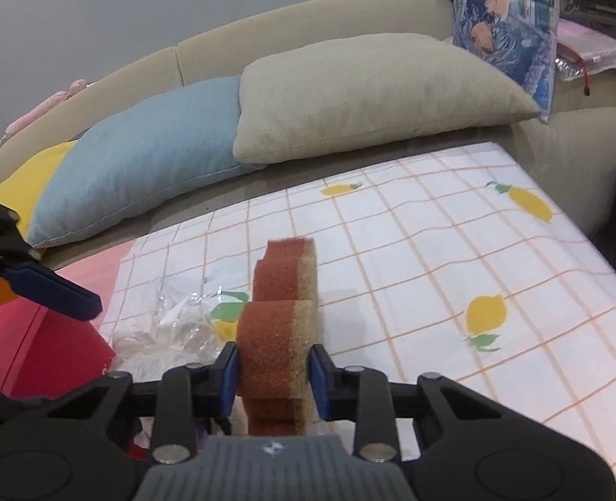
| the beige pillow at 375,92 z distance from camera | 42.4 centimeters. |
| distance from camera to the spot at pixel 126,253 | 42.9 centimeters. |
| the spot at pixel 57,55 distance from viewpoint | 100.4 centimeters. |
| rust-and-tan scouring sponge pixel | 278,327 |
